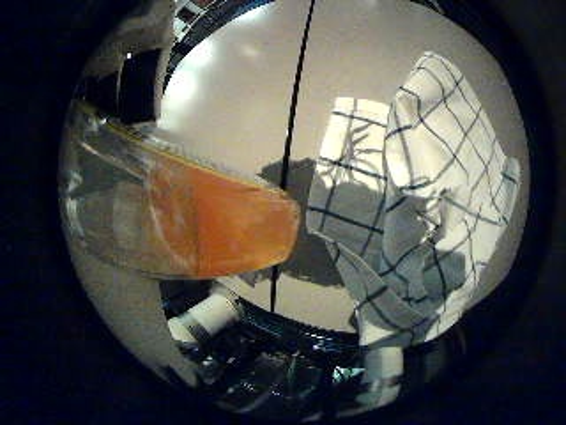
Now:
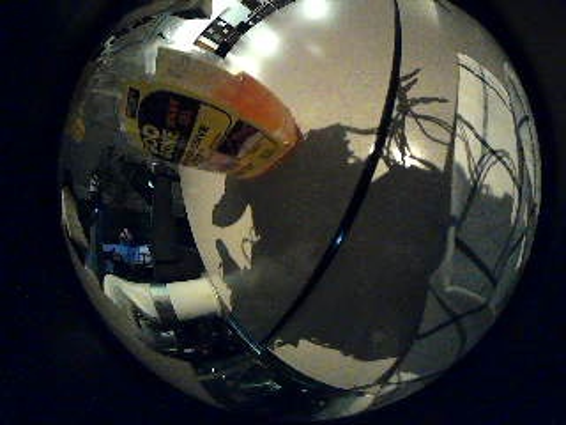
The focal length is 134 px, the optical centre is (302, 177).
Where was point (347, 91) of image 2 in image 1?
[269, 152]
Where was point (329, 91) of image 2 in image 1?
[260, 152]
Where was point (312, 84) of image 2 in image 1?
[250, 146]
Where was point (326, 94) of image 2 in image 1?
[259, 155]
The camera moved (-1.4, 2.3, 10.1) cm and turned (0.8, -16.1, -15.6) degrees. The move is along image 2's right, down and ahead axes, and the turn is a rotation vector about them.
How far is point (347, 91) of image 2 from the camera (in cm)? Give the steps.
Same point in image 1: (269, 152)
Lens distortion: too large to triangulate
Depth by eye ≈ 7.7 cm
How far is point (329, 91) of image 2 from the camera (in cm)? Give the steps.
Same point in image 1: (260, 152)
Lens distortion: too large to triangulate
Depth by eye ≈ 8.5 cm
